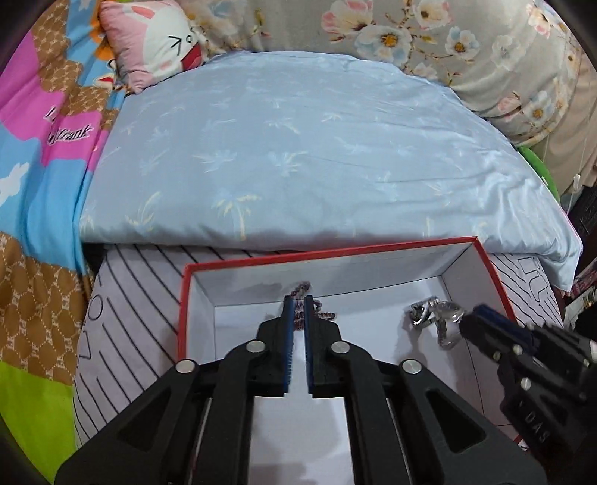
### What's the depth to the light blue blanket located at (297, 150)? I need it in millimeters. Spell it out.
Two hundred forty-four millimetres.

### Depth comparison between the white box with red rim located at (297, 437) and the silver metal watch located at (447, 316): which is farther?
The silver metal watch.

